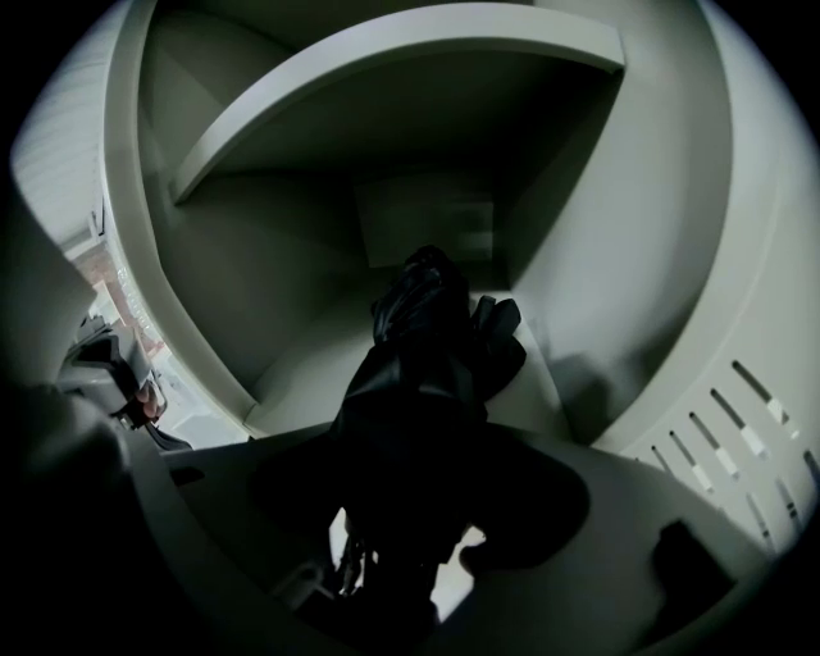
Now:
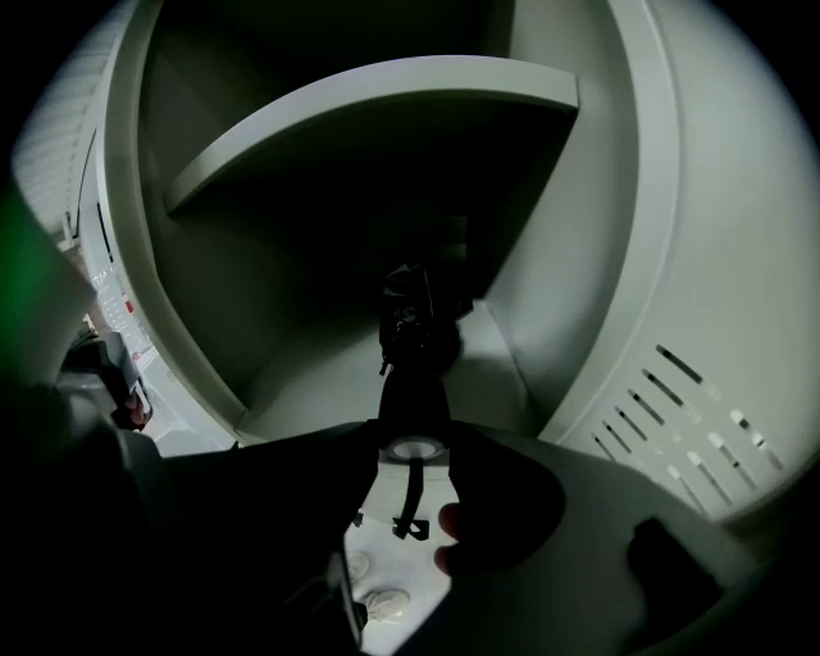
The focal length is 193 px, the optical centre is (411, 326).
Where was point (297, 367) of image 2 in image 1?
[311, 360]
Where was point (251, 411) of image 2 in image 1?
[262, 405]
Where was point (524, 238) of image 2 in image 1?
[561, 222]
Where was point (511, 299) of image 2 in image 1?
[544, 290]
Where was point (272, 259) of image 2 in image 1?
[285, 248]
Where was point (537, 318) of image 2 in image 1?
[576, 313]
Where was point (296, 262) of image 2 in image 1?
[311, 251]
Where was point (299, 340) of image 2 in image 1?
[314, 331]
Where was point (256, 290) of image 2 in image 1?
[269, 280]
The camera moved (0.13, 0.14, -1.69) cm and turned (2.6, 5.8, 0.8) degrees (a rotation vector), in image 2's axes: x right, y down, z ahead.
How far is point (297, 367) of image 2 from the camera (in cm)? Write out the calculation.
Match in image 1: (311, 360)
Lens distortion: too large to triangulate
Depth by eye ≈ 19.7 cm
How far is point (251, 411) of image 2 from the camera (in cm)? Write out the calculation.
Match in image 1: (262, 405)
Lens distortion: too large to triangulate
Depth by eye ≈ 14.3 cm
